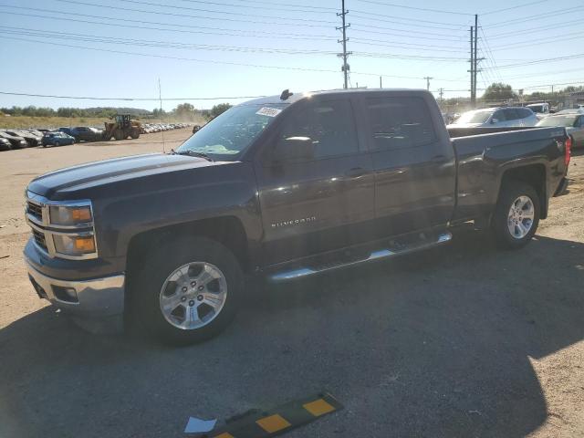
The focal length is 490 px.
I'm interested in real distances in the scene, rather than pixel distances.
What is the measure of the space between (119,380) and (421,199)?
335 centimetres

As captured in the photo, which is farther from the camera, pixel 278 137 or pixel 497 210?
pixel 497 210

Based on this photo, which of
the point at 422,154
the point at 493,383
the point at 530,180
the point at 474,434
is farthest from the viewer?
the point at 530,180

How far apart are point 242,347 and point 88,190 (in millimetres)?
1681

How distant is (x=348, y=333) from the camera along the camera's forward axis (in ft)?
13.5

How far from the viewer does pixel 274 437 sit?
2803 millimetres

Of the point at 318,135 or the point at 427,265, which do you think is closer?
the point at 318,135

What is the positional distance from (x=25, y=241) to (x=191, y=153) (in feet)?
14.2

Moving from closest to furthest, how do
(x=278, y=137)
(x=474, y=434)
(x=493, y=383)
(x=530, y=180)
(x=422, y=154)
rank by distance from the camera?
(x=474, y=434), (x=493, y=383), (x=278, y=137), (x=422, y=154), (x=530, y=180)

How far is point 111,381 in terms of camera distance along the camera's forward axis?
3482 mm

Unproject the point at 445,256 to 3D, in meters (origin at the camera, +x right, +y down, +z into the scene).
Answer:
(1.93, 0.47, 6.14)

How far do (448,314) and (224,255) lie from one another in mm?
2096

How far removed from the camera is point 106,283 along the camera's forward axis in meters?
3.52

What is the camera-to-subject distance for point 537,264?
573 cm

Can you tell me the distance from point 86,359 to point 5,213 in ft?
25.6

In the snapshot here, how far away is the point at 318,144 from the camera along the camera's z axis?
455 cm

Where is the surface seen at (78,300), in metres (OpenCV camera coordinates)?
(-1.54, 0.59, 3.53)

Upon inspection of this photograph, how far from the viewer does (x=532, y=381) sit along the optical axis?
3.31 metres

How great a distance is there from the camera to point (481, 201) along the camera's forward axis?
18.8ft

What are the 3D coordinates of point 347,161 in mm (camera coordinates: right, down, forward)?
(521, -539, 4625)

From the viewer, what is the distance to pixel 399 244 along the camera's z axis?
5.11 m

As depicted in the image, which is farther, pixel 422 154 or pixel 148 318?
pixel 422 154

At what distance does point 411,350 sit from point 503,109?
55.0 ft
